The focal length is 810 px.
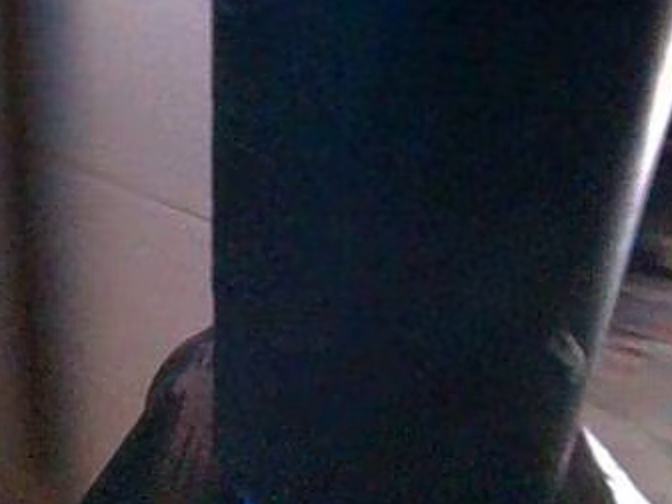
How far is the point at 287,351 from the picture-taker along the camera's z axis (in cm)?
5.5

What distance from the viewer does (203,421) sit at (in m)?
0.068

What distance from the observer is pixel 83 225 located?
0.915m

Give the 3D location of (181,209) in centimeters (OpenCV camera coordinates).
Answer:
(-15.2, -4.2, 80.0)

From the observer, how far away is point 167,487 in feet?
0.200

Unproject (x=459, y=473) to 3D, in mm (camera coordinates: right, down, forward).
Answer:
(9, 15, 56)

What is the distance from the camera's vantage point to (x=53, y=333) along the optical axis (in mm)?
922

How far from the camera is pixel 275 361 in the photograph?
55 millimetres

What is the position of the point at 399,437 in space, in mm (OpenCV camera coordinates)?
(4, 13, 55)

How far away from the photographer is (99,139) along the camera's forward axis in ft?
2.831

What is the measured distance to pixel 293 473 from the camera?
57 mm

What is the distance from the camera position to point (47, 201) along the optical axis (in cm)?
87.4
